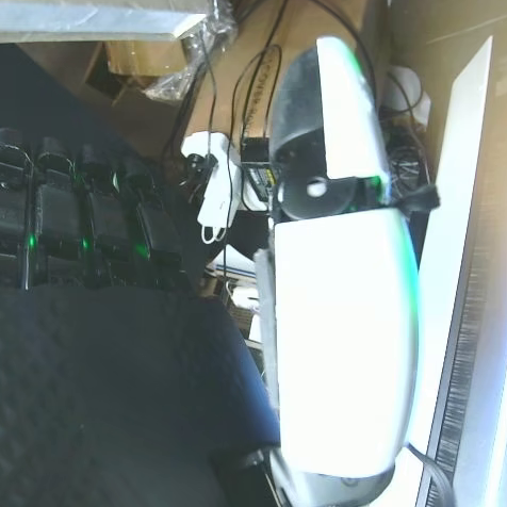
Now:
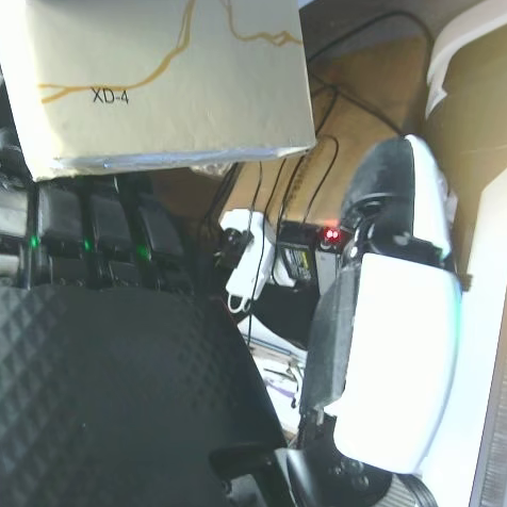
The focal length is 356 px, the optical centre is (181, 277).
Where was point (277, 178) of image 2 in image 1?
[234, 93]
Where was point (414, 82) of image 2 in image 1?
out of view
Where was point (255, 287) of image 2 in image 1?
[228, 216]
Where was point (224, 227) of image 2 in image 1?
[186, 154]
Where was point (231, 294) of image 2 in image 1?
[204, 226]
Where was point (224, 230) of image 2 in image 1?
[186, 157]
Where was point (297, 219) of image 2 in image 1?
[258, 135]
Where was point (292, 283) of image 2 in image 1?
[264, 207]
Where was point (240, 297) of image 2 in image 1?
[212, 227]
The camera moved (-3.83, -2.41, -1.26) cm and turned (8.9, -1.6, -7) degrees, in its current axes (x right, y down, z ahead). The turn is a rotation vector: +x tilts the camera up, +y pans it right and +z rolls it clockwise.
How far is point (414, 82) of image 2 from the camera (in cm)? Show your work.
Same point in image 1: out of view, so can't triangulate
Depth by eye ≈ 61.8 cm
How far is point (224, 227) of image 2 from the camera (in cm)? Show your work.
Same point in image 1: (186, 154)
Lens distortion: small
Without the rotation = (186, 154) rotated by (-8.9, 1.6, 7) degrees = (207, 215)
Shift in x = 207 - 224 = -17 px
Pixels from centre = 207 - 181 = 26 px
Depth = (focal length · move right - pixels from centre · move ahead) / shift = (356 · (-3.83) - 26 · (-1.26)) / (-17) = (-1363.48 - (-32.76)) / (-17) = -1330.72 / (-17) = 78.3 cm
